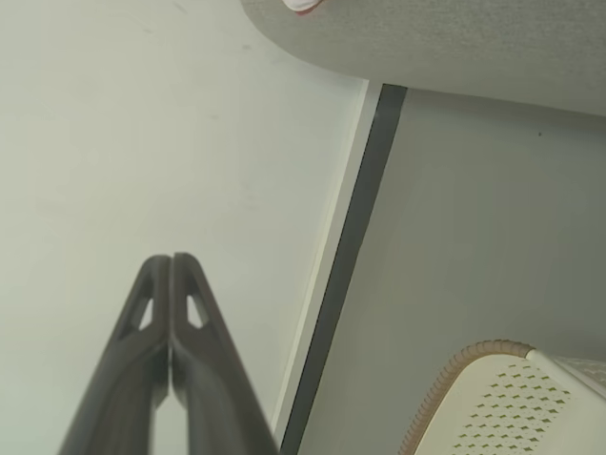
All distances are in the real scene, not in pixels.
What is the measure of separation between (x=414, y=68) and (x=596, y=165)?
0.254 metres

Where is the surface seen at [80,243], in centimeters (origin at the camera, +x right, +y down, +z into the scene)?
(-29.2, 2.2, 57.8)

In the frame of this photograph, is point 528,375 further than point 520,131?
No

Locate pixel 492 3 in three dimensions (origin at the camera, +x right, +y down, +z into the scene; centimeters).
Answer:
(7.9, -9.6, 22.1)

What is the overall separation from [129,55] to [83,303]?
34.0 cm

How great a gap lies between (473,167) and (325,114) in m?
0.194

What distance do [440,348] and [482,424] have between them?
0.531ft

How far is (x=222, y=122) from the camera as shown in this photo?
23.93 inches

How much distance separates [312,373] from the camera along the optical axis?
83.1 cm

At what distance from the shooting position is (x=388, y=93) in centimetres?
69.4

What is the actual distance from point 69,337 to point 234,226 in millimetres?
287

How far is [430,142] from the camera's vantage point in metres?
0.675

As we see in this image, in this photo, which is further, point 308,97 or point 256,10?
point 308,97

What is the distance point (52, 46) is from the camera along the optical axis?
485mm

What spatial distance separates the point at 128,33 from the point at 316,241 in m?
0.402

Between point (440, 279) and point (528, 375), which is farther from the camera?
point (440, 279)

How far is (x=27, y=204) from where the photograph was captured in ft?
1.739

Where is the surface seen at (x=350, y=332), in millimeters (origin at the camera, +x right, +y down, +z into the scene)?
(70, 166, 787)

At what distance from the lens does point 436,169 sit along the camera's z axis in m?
0.659

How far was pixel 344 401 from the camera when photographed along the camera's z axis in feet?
2.578

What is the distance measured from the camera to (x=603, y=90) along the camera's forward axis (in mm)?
230

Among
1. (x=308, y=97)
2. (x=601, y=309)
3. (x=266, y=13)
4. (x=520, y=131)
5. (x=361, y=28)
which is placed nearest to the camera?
(x=361, y=28)

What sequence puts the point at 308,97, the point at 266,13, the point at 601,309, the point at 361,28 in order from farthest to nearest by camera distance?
1. the point at 308,97
2. the point at 601,309
3. the point at 266,13
4. the point at 361,28
